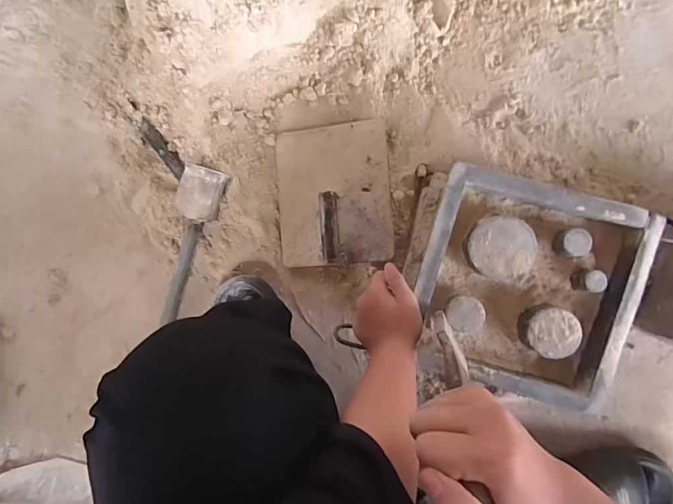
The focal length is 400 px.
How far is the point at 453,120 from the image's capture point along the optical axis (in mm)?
584

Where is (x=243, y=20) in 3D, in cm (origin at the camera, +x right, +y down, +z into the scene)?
(-12.5, -30.9, 52.9)

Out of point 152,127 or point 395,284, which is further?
point 152,127

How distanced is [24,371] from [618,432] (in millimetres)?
922

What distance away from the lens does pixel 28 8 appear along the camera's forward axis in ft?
2.037

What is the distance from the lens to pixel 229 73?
57.1 cm

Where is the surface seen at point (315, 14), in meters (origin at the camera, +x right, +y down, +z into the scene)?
(-0.031, -0.329, 0.557)

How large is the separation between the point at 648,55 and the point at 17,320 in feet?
3.405

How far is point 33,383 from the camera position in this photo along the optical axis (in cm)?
63.5

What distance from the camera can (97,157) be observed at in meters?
0.634

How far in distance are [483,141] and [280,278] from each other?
349 mm

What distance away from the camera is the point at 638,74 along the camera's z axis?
593 mm

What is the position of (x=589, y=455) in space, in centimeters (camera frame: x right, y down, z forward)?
(33.9, 27.5, 57.9)

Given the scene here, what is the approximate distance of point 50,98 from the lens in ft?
2.082

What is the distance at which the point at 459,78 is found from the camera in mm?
602

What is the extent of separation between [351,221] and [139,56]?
397 mm

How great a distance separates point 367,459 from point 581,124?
55.7cm

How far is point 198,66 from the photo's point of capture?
1.782 ft

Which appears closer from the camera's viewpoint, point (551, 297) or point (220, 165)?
point (551, 297)

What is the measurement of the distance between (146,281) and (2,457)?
0.399 meters
